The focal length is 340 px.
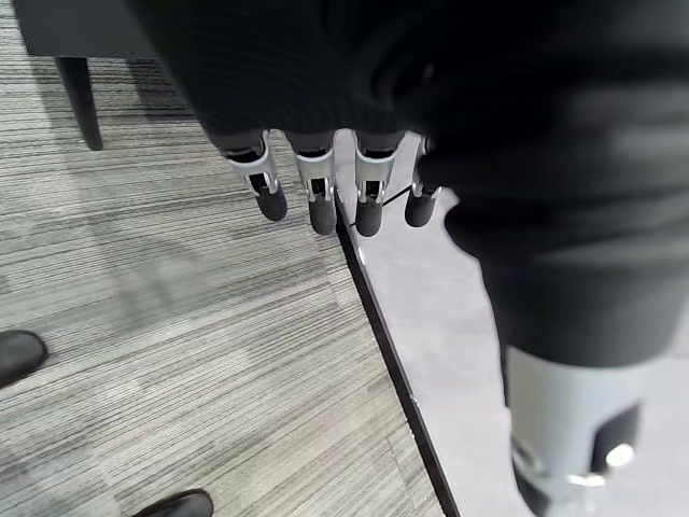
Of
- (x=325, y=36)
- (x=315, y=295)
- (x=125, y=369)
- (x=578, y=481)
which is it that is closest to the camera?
(x=325, y=36)

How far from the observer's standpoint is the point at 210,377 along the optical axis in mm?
566

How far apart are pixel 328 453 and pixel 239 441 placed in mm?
193

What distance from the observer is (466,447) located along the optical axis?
0.61 m

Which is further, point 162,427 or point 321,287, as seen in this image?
point 321,287

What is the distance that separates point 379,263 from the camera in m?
0.66

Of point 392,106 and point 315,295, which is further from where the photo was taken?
point 315,295

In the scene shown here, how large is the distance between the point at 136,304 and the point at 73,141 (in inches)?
10.28

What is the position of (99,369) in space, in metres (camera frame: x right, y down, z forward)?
(-0.360, 0.127, 0.476)

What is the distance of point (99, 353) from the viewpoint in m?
0.48

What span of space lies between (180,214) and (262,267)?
17.0cm

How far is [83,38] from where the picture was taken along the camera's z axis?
12.24 inches

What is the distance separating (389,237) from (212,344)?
0.37m

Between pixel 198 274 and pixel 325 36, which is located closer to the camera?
pixel 325 36

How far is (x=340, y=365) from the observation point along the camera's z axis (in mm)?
741

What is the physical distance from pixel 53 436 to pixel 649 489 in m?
0.75

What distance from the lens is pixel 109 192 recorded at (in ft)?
1.71

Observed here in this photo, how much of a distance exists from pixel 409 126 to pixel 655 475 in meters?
0.55

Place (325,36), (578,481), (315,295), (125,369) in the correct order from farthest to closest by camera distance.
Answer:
1. (315,295)
2. (125,369)
3. (578,481)
4. (325,36)

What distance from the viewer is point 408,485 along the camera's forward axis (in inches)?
30.29

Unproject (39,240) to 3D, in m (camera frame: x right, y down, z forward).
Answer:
(-0.430, -0.054, 0.457)

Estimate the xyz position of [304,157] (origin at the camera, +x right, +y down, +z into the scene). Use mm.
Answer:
(-20, -48, 133)

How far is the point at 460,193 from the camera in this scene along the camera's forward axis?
2.65 inches
